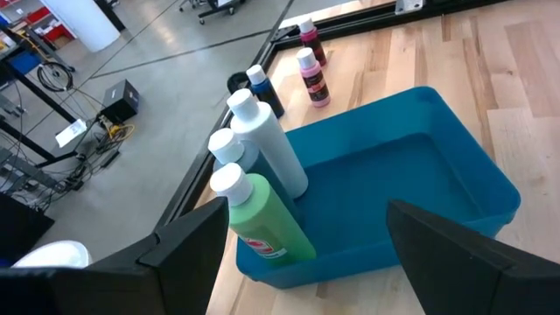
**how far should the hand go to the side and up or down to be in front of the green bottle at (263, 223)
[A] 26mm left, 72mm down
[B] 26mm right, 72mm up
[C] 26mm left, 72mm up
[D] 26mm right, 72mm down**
A

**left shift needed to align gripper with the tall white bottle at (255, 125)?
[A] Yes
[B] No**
A

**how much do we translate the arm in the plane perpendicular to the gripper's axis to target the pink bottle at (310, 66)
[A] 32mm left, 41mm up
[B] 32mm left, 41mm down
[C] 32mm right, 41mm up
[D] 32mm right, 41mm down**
C

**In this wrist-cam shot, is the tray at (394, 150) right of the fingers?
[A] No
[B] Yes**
B

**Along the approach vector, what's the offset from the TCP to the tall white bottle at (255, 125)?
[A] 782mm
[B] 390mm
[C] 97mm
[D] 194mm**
D

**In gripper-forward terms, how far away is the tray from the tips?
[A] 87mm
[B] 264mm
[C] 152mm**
B

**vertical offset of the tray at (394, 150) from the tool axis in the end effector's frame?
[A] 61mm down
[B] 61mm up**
A

